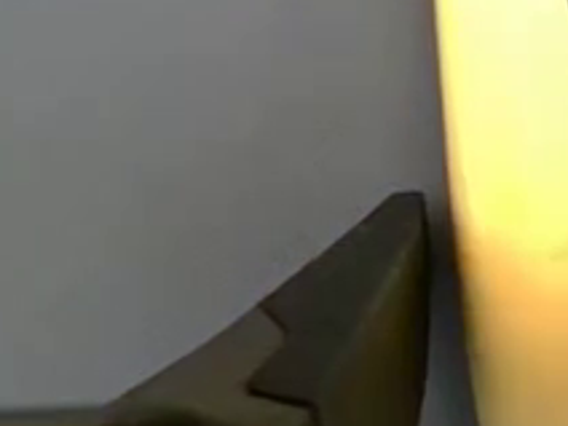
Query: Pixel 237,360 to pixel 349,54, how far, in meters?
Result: 0.054 meters
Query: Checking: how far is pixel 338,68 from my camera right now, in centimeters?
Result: 11.4 centimeters
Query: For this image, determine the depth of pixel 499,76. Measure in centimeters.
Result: 9.8 centimeters
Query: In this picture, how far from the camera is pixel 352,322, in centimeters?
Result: 7.6 centimeters
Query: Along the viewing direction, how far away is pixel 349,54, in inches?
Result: 4.5 inches
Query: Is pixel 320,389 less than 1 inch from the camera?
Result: No
